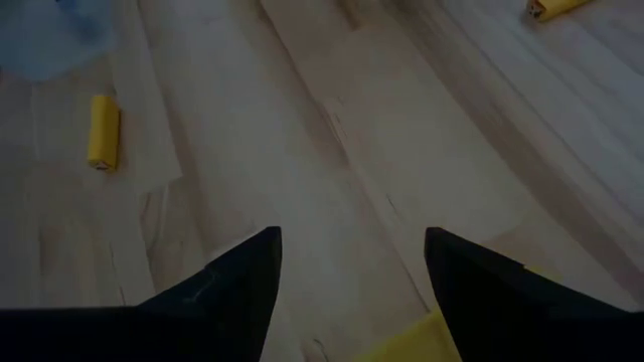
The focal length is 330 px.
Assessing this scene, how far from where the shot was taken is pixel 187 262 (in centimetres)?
26.2

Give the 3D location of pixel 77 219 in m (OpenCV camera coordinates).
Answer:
(-0.224, 0.034, 0.291)

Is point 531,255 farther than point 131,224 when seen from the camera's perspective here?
No

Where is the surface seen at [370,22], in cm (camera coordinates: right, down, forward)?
(4.8, -16.8, 34.0)

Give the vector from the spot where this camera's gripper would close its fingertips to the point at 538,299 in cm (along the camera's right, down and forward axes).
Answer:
(3.0, 0.4, -4.9)

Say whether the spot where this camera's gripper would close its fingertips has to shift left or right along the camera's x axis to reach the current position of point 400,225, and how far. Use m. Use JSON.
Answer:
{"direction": "right", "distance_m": 0.048}

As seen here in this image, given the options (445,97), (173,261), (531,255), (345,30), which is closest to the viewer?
(531,255)

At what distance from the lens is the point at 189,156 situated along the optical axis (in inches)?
11.91

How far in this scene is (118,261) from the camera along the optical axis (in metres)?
0.270

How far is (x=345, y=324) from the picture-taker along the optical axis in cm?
23.0

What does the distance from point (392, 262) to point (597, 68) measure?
253 millimetres

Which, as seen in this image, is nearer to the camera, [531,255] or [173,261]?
[531,255]

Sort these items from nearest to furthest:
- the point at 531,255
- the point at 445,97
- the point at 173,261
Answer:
the point at 531,255
the point at 173,261
the point at 445,97

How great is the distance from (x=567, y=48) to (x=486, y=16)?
0.080m

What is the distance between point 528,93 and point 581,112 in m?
0.043

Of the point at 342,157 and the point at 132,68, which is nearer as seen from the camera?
the point at 342,157

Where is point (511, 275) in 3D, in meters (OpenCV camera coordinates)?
(0.041, 0.021, 0.071)

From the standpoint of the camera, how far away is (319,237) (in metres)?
0.257

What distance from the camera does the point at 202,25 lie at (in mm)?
371

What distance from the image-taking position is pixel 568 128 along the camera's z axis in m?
0.267

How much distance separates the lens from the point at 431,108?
290mm

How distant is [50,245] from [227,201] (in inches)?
6.45

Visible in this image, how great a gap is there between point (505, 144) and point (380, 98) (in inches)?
4.46

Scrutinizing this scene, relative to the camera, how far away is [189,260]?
263 millimetres

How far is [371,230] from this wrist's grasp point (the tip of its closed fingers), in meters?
0.148

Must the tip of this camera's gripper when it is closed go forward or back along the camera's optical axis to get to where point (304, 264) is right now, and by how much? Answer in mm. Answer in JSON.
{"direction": "forward", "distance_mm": 141}
